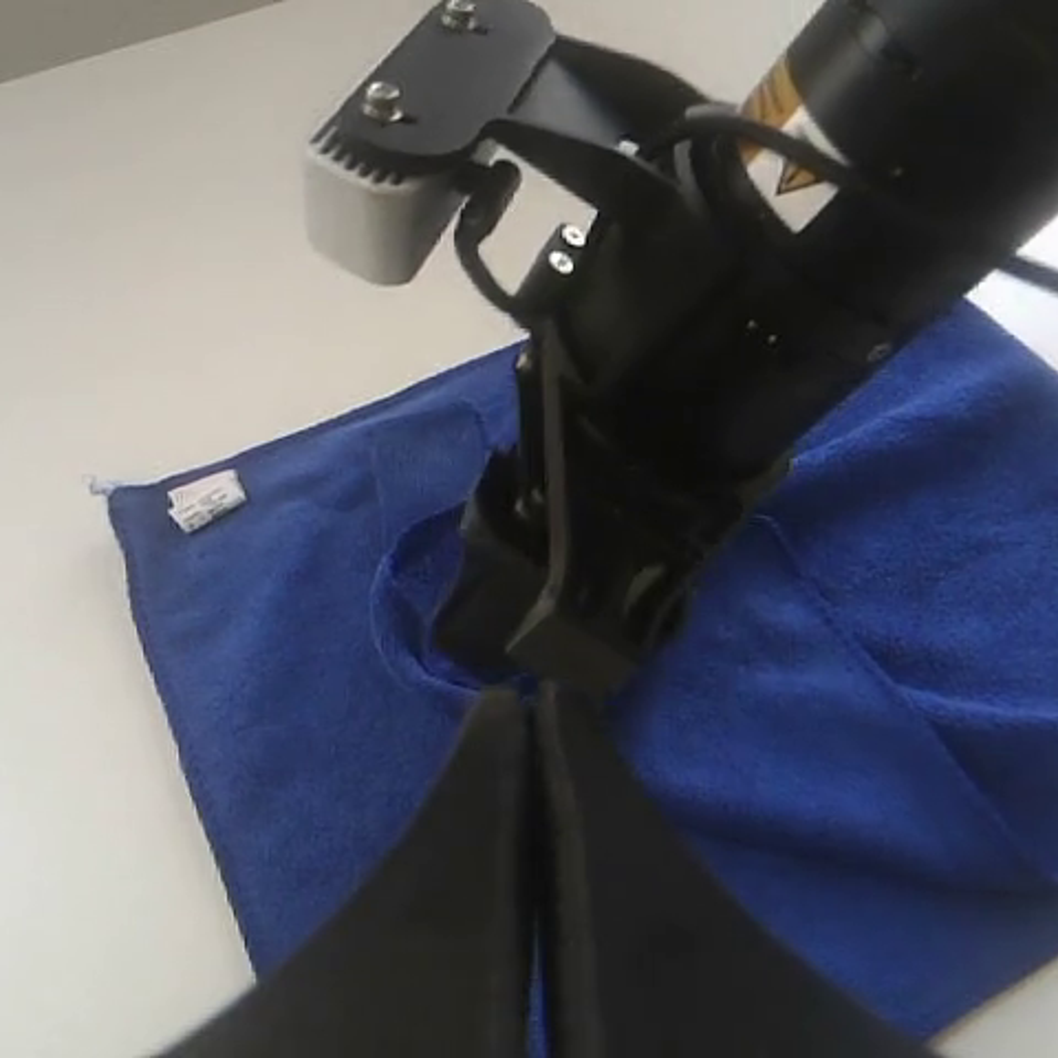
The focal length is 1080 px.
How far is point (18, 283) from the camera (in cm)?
50.7
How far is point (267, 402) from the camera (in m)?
0.452
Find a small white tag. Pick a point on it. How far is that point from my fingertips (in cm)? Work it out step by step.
Where the fingertips would meet: pixel (531, 769), depth ≈ 12.0 cm
Small white tag: pixel (206, 503), depth ≈ 41.8 cm
Ahead = object depth - fingertip depth = 41.8 - 12.0 = 29.8 cm
Right of the fingertips ≈ -12.1 cm
Down from the fingertips ≈ -2.3 cm
Total distance = √(ahead² + right² + down²) = √(29.8² + (-12.1)² + (-2.3)²) = 32.2 cm
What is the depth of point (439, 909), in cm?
7.5
